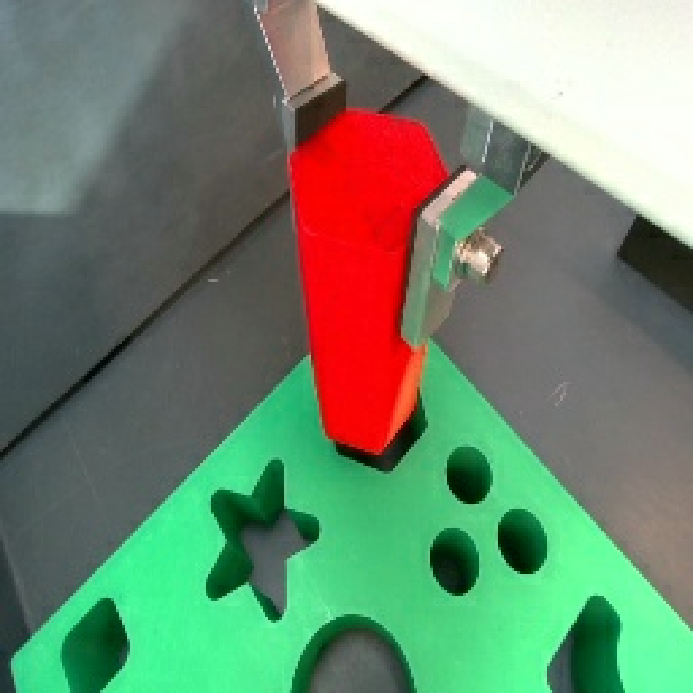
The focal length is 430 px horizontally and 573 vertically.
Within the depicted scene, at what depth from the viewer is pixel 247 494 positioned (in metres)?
0.21

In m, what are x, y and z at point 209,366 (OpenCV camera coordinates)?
(-0.091, 0.009, 0.300)

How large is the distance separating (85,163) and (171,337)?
10.4 cm

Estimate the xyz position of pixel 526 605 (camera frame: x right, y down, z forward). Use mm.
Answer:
(81, 83, 181)

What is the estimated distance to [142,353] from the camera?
310 millimetres

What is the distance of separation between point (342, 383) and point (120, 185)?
22.8 cm

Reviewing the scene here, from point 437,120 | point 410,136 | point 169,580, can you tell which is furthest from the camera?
point 437,120

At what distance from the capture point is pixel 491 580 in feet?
0.61

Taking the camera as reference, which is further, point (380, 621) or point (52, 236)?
point (52, 236)

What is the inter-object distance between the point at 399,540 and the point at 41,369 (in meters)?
0.26

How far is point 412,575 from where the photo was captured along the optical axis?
0.623 ft

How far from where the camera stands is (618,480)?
0.808 feet

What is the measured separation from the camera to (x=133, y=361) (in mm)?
308

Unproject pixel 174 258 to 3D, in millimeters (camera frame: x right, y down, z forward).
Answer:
(-123, -51, 318)

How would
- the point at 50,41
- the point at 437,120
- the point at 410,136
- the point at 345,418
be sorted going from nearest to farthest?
the point at 410,136 < the point at 345,418 < the point at 50,41 < the point at 437,120

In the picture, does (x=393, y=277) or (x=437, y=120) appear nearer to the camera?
(x=393, y=277)

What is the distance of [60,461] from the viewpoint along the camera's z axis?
0.924 ft

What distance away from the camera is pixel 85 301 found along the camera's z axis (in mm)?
294

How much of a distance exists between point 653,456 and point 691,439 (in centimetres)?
2.5

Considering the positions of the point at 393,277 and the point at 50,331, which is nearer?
the point at 393,277

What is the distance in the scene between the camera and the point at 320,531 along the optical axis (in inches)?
7.91

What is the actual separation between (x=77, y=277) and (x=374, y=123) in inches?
9.52

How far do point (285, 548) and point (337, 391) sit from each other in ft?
0.37
